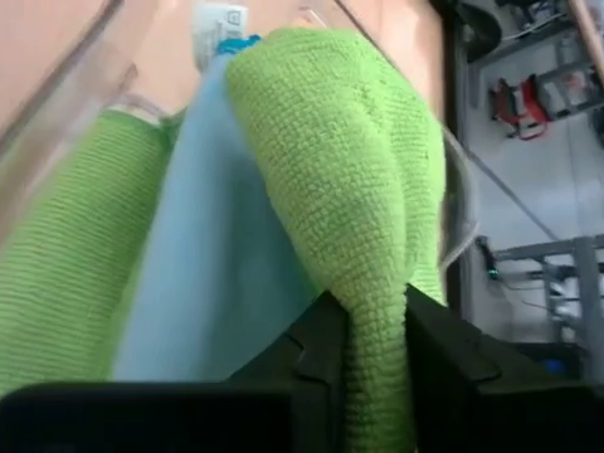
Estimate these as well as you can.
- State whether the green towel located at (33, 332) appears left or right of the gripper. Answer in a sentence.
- In this image, the green towel located at (33, 332) sits on the gripper's left.
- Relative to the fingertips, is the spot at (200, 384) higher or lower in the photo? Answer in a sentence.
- The spot at (200, 384) is lower in the photo.
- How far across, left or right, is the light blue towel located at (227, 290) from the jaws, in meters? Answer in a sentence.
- I need to move sideways to line up with the light blue towel located at (227, 290), and the move is 0.039 meters left.
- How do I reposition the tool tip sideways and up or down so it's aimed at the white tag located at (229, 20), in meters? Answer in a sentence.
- To point right at the white tag located at (229, 20), I need to shift 0.045 meters left and 0.074 meters up.
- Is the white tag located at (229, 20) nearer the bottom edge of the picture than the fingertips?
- No.
